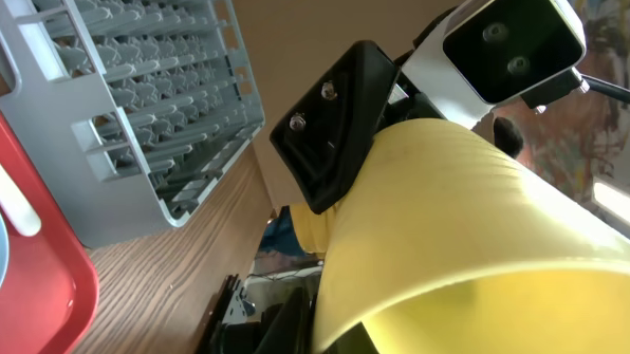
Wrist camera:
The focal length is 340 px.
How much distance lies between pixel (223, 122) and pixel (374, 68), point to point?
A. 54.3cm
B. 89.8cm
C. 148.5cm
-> A.
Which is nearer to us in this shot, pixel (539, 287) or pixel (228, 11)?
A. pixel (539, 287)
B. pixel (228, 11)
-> A.
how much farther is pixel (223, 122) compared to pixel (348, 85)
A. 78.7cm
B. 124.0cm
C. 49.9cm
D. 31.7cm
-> C.
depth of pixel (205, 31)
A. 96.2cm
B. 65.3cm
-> B.
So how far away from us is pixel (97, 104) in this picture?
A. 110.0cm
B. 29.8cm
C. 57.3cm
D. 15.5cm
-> B.
